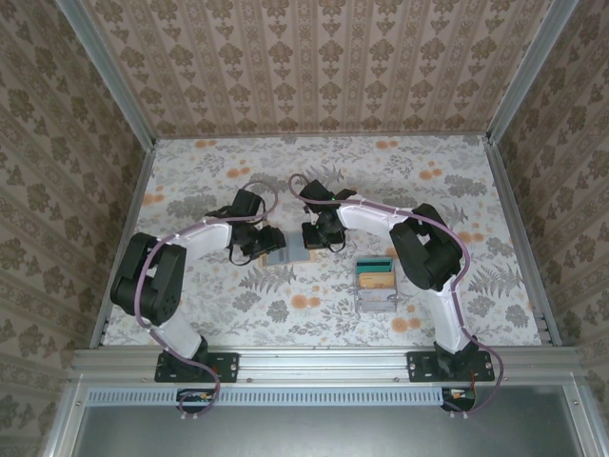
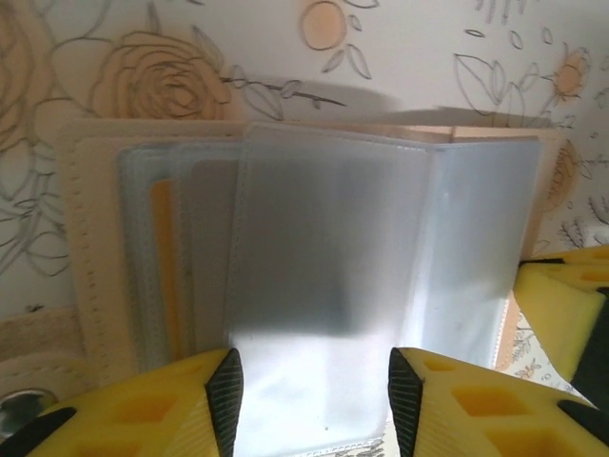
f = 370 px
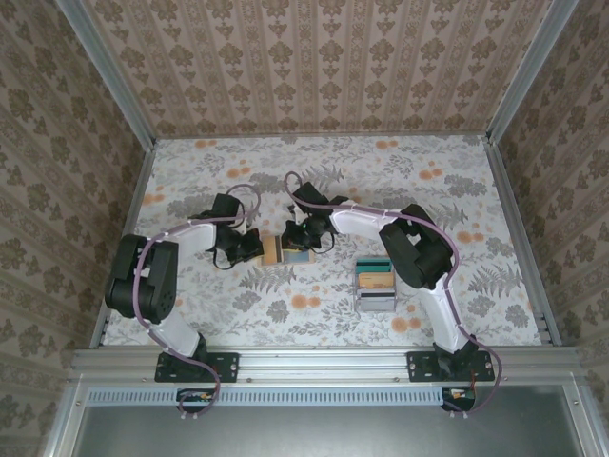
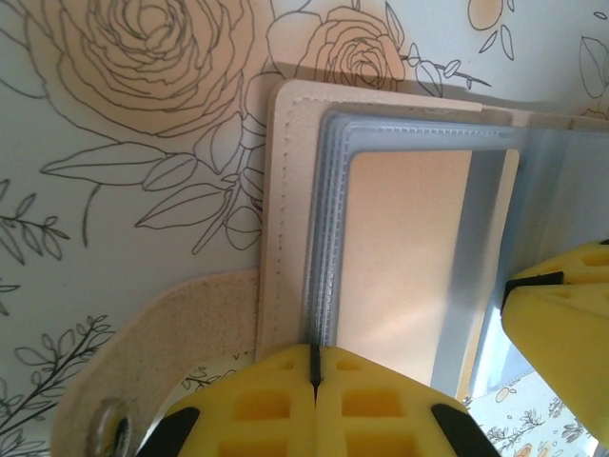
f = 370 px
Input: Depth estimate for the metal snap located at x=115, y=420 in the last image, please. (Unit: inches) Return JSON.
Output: {"answer_in": 2.9}
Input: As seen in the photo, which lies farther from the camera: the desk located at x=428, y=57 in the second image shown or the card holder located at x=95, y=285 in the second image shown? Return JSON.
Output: {"answer": "desk"}
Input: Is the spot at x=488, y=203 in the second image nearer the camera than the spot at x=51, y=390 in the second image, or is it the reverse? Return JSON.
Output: {"answer": "spot at x=51, y=390 in the second image"}
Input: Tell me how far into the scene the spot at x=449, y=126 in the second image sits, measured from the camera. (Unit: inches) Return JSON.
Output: {"answer_in": 4.6}
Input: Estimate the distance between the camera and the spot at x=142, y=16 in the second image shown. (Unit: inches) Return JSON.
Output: {"answer_in": 3.0}
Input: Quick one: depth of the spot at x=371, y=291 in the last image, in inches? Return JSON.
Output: {"answer_in": 3.8}
